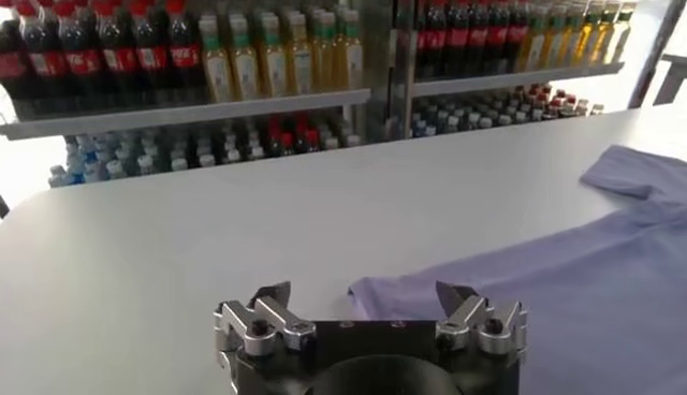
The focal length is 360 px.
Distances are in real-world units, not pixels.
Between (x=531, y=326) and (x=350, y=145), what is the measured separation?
888 mm

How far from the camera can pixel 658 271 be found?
29.7cm

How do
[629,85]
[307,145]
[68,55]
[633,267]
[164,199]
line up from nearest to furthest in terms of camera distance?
[633,267], [164,199], [68,55], [307,145], [629,85]

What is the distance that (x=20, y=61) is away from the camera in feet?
2.474

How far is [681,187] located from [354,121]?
891 millimetres

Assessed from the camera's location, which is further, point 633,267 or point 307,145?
point 307,145

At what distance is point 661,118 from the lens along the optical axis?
0.608m

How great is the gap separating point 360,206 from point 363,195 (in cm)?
2.2

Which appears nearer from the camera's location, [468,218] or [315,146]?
[468,218]

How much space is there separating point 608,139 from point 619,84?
121.2 centimetres

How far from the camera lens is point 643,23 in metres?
1.670

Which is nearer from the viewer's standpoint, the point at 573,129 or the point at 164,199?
the point at 164,199

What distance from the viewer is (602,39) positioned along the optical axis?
1196 millimetres

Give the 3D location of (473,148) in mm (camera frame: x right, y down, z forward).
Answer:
(186, -78, 505)

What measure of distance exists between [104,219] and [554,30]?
133.2 cm

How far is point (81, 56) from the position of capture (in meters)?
0.776

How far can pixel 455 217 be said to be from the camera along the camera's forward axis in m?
0.367

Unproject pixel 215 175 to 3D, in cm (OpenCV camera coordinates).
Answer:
(-16.0, -3.5, 44.1)

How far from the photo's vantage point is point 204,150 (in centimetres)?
102.6

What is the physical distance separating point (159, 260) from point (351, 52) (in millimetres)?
817

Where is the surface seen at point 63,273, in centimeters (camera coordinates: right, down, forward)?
(-24.0, 6.0, 30.1)

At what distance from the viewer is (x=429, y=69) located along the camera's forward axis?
42.34 inches

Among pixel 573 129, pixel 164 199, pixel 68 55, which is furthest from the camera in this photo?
pixel 68 55
